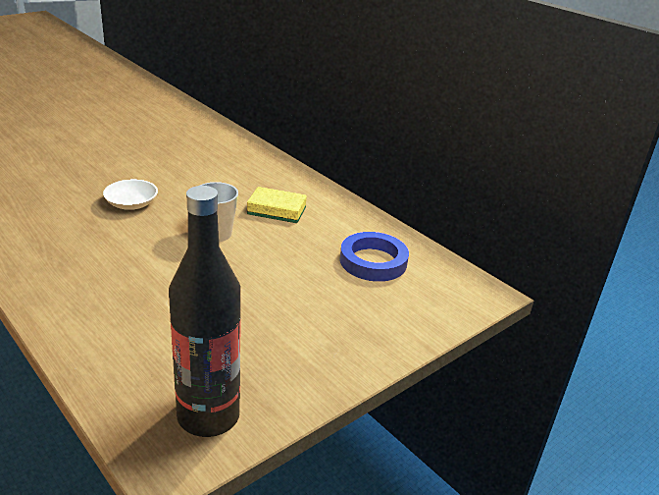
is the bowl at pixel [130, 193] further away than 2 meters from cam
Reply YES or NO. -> NO.
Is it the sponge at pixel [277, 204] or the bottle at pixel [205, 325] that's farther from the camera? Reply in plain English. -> It would be the sponge.
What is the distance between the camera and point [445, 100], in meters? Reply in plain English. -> Roughly 1.33 meters.
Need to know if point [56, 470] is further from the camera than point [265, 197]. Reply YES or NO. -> YES.
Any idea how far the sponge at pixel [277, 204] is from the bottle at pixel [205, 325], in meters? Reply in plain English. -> Just about 0.53 meters.
